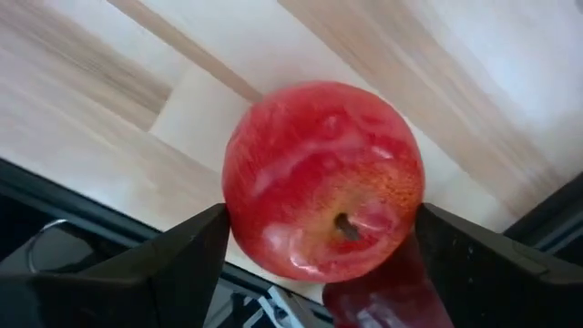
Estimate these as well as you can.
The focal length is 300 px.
* **the red apple observed depth:** 9 cm
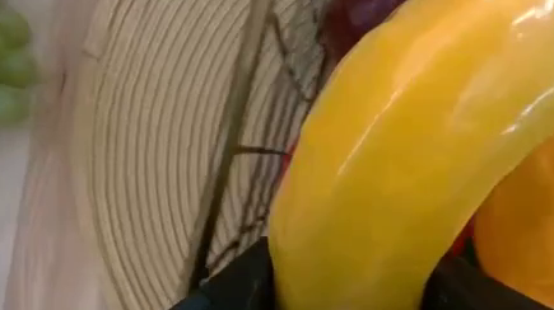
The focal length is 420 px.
* **the banana at pixel (x=357, y=225) observed depth:** 8 cm
